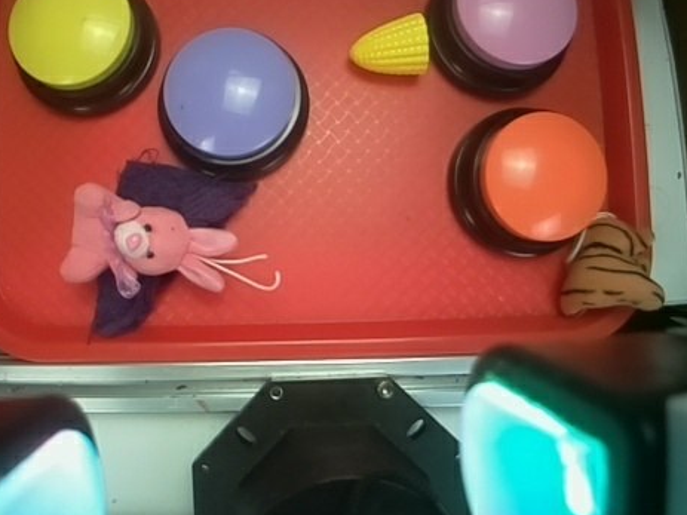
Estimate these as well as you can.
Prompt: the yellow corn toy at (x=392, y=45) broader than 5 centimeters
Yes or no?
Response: no

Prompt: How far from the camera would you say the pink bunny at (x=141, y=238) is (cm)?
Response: Roughly 26 centimeters.

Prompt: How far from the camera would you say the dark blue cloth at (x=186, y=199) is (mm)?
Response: 279 millimeters, roughly.

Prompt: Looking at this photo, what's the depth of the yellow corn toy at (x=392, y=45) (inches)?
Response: Depth: 11 inches.

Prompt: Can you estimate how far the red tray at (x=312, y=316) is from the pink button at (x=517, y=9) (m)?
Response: ~0.21 meters

